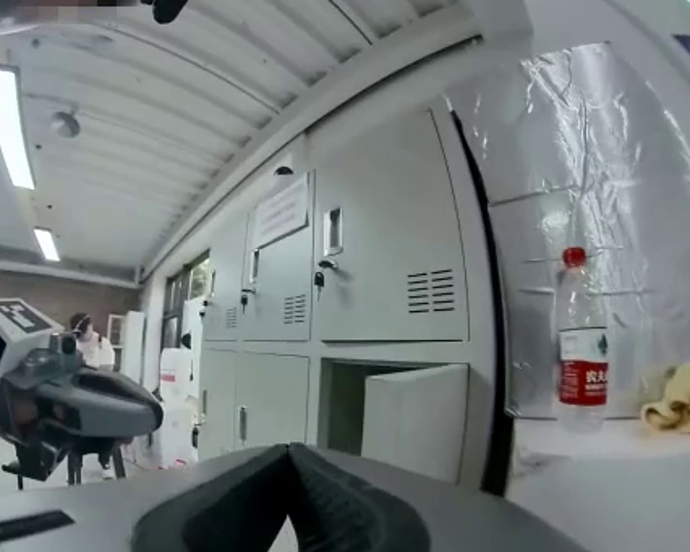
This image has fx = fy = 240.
<question>What distance is point (295, 97) from the camera at?</question>
<answer>Roughly 1490 mm.</answer>
<question>What's nearer the camera in this picture, point (473, 433) or point (313, 188)?</question>
<answer>Point (473, 433).</answer>
<question>Quick check: how far is point (297, 104) from point (295, 97)?</question>
<answer>Roughly 118 mm.</answer>
<question>Taking 900 mm as the threshold, is point (428, 229) beyond it from the camera?</question>
<answer>No.</answer>
<question>quick check: point (204, 170) or point (297, 104) closer to cam?</question>
<answer>Point (297, 104).</answer>
<question>What's the depth to point (225, 324)?</question>
<answer>Roughly 712 mm.</answer>
